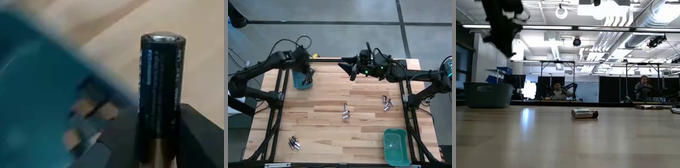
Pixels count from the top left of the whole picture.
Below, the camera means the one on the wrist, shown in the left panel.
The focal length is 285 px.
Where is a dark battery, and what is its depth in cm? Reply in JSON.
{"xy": [162, 85], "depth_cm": 8.5}
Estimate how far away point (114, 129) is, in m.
0.081
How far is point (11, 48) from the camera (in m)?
0.286
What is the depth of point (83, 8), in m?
0.303
